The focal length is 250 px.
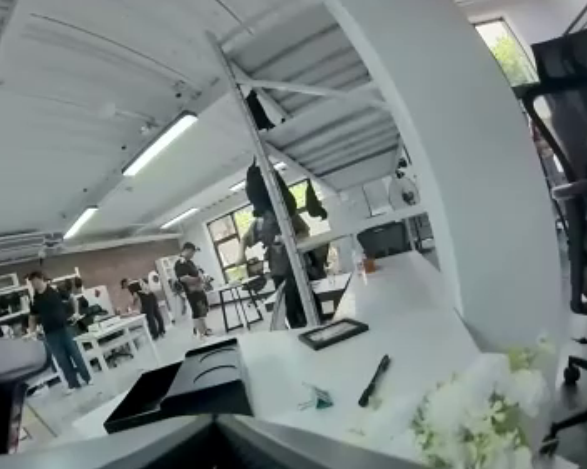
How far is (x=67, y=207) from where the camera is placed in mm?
3144

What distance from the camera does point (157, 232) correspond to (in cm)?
523.5

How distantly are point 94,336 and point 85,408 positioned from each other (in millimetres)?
881

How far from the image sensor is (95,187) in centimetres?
316.4

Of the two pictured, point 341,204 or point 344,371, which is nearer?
point 344,371

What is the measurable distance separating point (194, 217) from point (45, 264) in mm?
3284

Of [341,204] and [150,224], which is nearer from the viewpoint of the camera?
[150,224]

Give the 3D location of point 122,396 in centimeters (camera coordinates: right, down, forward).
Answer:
(-42.7, 41.4, 45.5)

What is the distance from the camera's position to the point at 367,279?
1806mm

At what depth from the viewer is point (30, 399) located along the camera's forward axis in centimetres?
182.9

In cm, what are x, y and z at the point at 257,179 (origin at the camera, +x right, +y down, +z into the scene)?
(-13.0, -21.2, 97.3)

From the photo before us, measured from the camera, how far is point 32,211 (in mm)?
2597

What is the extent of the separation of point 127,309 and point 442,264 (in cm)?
543.0

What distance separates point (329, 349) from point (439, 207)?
402 mm

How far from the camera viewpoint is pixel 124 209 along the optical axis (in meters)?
4.321

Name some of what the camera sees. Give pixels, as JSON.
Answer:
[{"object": "box", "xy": [185, 384]}]

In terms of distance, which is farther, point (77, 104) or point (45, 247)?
point (45, 247)

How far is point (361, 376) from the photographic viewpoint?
40.3 cm
